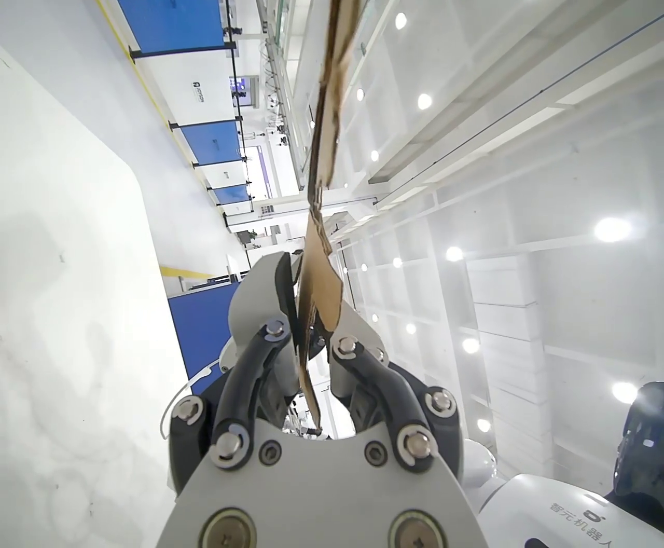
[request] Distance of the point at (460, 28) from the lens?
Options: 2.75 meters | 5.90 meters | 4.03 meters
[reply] 2.75 meters
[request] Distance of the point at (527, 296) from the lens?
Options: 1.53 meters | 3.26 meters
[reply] 3.26 meters
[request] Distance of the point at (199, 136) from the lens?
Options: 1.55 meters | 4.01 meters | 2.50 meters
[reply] 4.01 meters
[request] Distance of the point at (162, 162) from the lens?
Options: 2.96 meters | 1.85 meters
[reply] 2.96 meters
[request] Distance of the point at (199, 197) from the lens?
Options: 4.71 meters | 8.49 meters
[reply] 4.71 meters
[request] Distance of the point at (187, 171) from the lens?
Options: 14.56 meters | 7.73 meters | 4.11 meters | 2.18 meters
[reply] 4.11 meters
